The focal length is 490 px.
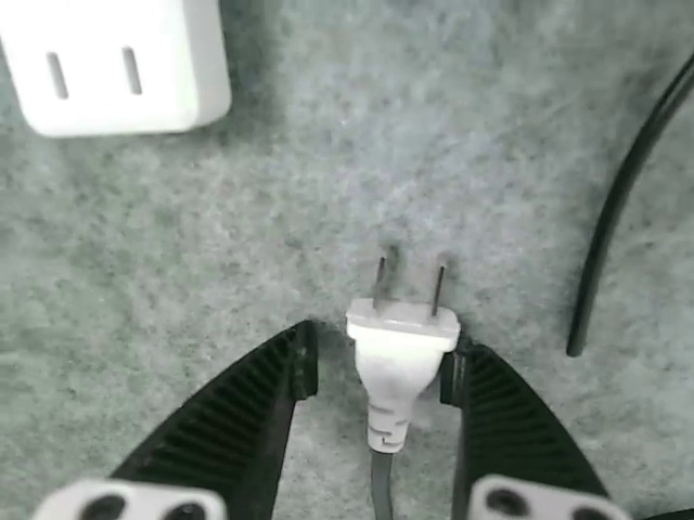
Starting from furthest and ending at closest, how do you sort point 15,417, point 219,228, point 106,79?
1. point 15,417
2. point 219,228
3. point 106,79

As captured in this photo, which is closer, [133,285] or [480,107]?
[480,107]

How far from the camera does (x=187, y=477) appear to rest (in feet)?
0.27

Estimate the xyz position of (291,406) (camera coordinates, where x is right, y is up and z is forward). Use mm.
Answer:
(-15, -34, 112)

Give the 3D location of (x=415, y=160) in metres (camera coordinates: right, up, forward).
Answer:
(0.013, 0.022, 0.105)

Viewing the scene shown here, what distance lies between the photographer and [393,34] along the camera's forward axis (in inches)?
3.73

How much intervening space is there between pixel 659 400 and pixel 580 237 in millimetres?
54

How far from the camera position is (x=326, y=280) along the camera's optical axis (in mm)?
119

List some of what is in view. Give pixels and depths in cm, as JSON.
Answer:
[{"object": "white two-prong plug", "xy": [400, 337], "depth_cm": 11.8}, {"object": "white outlet socket", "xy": [114, 65], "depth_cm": 8.6}]

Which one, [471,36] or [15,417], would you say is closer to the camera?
[471,36]

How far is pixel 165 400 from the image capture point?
14.1cm

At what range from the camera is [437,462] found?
0.15 m

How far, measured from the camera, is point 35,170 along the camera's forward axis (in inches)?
4.42

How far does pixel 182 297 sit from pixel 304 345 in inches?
1.38

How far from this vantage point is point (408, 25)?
0.308ft

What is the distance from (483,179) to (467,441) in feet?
0.18

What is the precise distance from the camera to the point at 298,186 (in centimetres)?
10.9

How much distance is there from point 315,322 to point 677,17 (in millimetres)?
99
